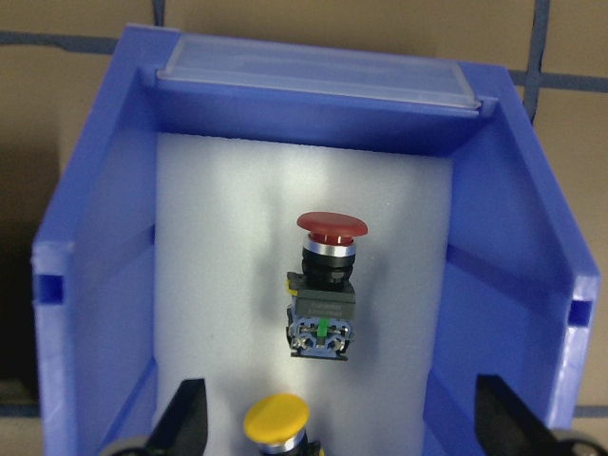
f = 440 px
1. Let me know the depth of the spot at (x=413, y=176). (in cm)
The spot at (x=413, y=176) sits about 26.4 centimetres away.
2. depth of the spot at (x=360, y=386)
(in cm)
Maybe 28.3 centimetres.
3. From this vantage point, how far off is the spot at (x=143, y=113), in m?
The spot at (x=143, y=113) sits about 0.216 metres away.
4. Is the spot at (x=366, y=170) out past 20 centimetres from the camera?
yes
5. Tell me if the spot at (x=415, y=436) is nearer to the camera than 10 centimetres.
no
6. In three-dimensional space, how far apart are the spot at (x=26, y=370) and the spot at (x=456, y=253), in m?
0.290 metres
